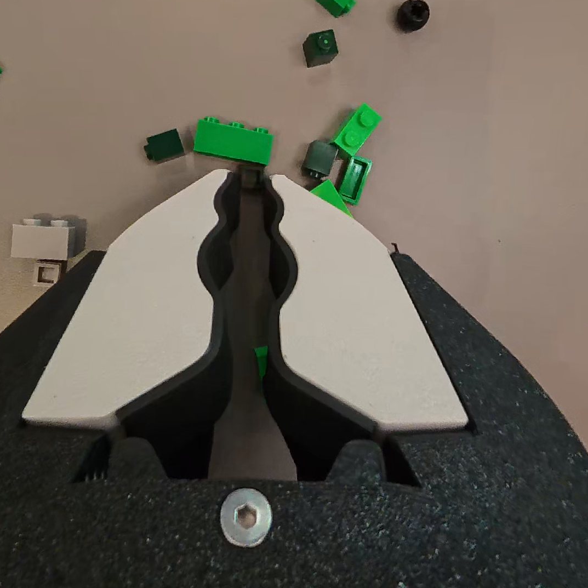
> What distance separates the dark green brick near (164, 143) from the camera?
4.9 in
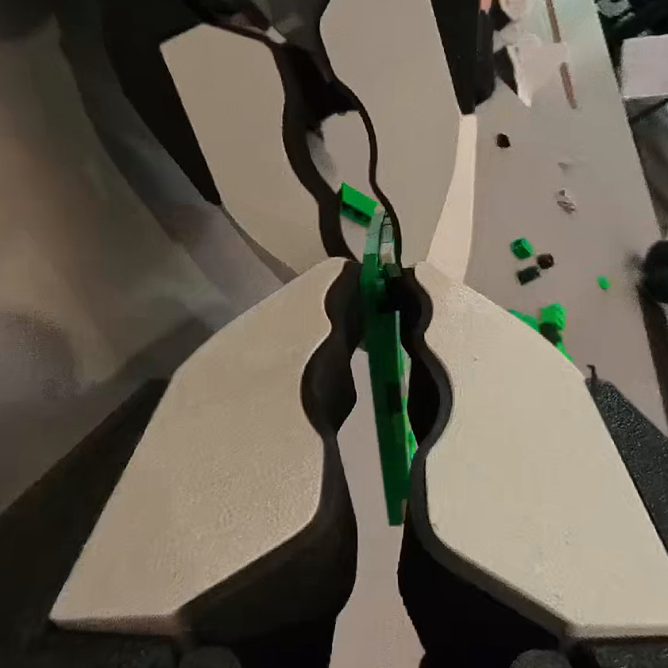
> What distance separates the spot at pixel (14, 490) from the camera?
6.0 in
